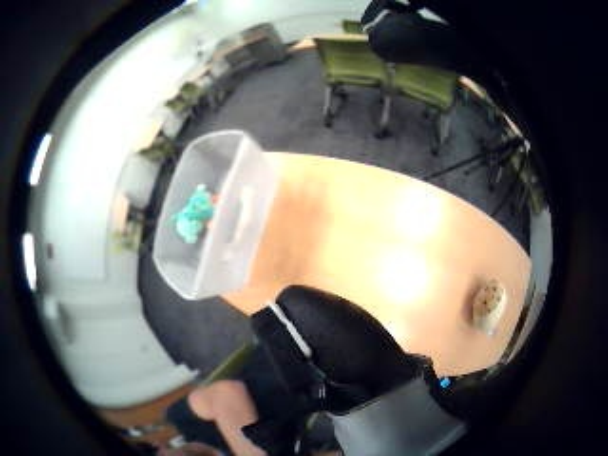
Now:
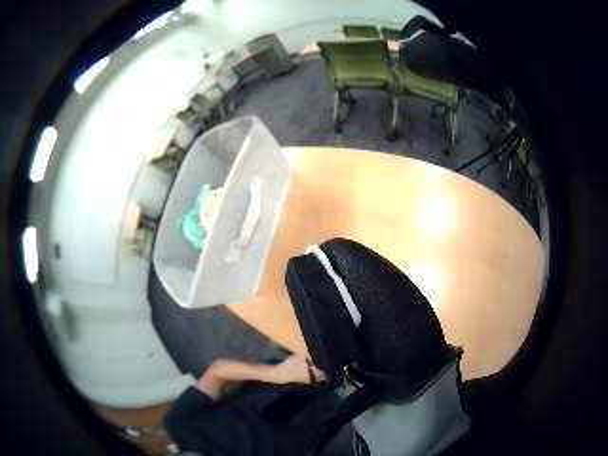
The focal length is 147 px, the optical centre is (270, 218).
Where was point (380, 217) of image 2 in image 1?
[356, 223]
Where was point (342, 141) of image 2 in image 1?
[331, 138]
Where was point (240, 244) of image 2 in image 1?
[234, 245]
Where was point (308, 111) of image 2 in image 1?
[299, 103]
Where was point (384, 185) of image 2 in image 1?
[362, 194]
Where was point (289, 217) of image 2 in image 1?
[277, 219]
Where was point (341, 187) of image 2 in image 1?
[323, 194]
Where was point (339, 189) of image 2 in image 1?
[321, 196]
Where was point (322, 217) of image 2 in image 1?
[305, 220]
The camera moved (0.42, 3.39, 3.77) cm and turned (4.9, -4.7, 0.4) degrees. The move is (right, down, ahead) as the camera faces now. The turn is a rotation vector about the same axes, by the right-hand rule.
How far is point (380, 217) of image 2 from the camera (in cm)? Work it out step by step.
Same point in image 1: (356, 223)
Lens distortion: too large to triangulate
Estimated depth ≈ 22.7 cm
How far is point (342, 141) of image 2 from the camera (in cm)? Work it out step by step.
Same point in image 1: (331, 138)
Lens distortion: too large to triangulate
Estimated depth ≈ 96.8 cm
